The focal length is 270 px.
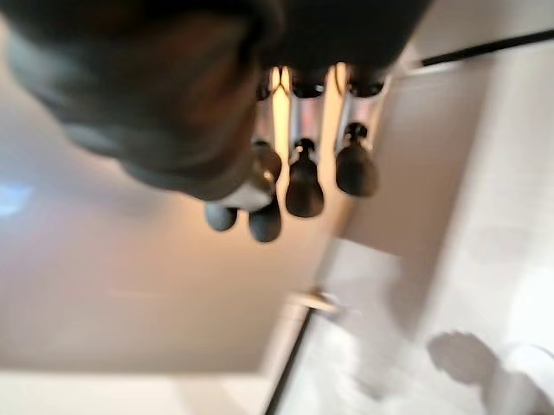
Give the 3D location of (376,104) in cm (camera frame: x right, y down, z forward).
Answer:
(4.9, -5.1, 12.1)

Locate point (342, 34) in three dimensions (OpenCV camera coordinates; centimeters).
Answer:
(1.8, -4.5, 6.5)

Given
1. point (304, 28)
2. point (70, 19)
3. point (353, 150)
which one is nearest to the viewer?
point (70, 19)

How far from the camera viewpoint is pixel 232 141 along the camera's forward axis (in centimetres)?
6.5

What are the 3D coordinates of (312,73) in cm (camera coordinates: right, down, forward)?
(1.7, -5.2, 9.7)

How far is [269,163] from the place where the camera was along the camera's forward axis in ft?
0.376

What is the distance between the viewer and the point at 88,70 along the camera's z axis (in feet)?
0.131

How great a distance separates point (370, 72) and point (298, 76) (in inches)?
1.06

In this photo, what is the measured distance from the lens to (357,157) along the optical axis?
12.2 centimetres

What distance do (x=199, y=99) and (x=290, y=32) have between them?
28 millimetres

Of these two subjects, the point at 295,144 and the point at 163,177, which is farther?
the point at 295,144

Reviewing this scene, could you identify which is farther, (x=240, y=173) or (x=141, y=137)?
(x=240, y=173)

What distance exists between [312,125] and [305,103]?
0.42 inches

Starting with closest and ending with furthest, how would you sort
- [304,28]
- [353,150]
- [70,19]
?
[70,19] → [304,28] → [353,150]

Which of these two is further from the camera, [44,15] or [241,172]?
[241,172]

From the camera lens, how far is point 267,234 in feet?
0.418

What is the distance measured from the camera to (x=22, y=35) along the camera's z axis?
37 mm

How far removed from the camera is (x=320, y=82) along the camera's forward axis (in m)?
0.115

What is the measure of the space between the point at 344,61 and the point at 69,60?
0.064 metres

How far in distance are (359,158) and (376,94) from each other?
2.8cm

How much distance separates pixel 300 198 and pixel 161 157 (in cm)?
8.8

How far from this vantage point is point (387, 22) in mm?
63

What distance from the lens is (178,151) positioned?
5.6 centimetres
